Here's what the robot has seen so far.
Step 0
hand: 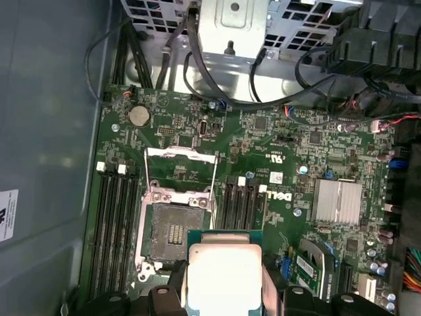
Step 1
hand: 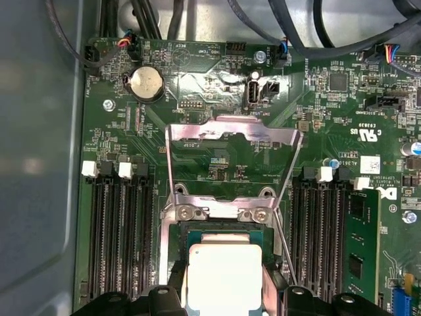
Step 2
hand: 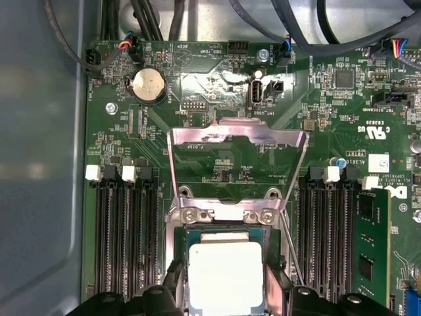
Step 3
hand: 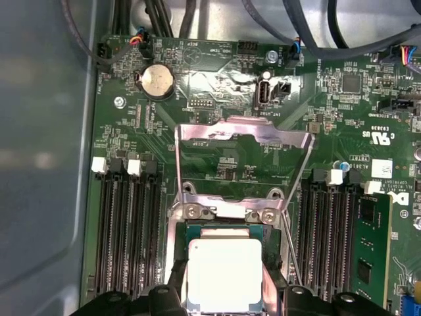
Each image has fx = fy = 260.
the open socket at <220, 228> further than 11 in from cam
no
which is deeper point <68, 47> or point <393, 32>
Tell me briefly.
Probably point <393, 32>.
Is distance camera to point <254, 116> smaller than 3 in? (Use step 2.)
no
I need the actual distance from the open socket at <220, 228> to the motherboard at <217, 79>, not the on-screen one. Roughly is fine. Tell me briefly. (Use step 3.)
Straight line: 4 in.
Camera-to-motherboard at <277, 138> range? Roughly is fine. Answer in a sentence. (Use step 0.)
That's 11 in.
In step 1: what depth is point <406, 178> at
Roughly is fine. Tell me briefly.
Maybe 7 in.
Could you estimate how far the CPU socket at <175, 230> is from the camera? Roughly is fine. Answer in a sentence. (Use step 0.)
The depth is 10 in.
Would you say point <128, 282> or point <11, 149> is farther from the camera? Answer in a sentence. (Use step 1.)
The more distant is point <128, 282>.
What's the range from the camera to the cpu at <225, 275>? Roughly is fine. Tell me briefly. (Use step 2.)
Looks like 6 in.
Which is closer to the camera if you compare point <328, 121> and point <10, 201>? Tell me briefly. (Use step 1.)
Closer: point <10, 201>
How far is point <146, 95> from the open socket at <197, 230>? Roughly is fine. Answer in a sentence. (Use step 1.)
I'd say 3 in.
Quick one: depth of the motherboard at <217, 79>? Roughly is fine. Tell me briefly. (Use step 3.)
7 in from the camera.
